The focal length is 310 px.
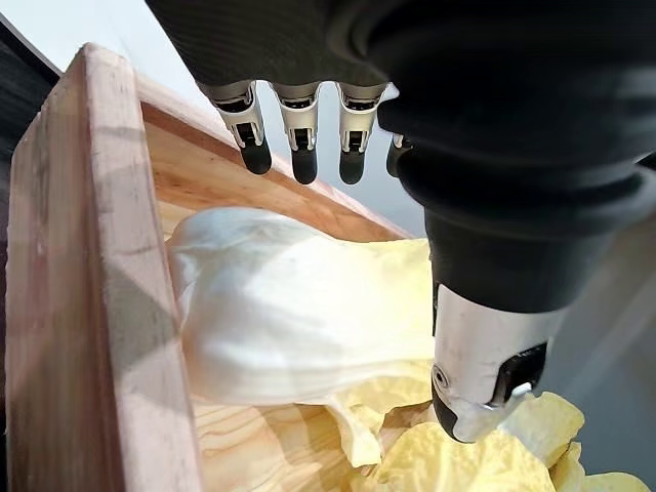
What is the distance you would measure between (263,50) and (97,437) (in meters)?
0.095

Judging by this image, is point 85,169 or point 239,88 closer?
point 85,169

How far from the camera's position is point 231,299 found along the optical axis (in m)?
0.105

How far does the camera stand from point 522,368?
8.3 cm

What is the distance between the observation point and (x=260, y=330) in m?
0.110

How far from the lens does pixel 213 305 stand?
102 millimetres

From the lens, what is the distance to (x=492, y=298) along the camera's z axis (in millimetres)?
72

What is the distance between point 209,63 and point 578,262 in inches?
3.95

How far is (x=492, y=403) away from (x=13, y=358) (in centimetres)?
15.5

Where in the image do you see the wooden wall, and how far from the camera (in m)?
[72, 308], 0.079 m

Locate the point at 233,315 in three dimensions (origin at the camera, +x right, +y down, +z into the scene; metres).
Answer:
(-0.035, 0.020, 0.105)

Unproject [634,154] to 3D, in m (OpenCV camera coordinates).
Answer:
(0.046, -0.016, 0.048)

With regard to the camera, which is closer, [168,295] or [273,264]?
[168,295]

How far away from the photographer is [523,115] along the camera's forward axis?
4.5 cm

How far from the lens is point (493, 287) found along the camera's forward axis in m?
0.069

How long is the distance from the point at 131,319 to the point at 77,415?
26 mm

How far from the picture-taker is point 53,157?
96mm

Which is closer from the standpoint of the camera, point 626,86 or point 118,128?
point 626,86

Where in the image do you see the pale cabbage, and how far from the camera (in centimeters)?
(297, 308), 12.2 centimeters
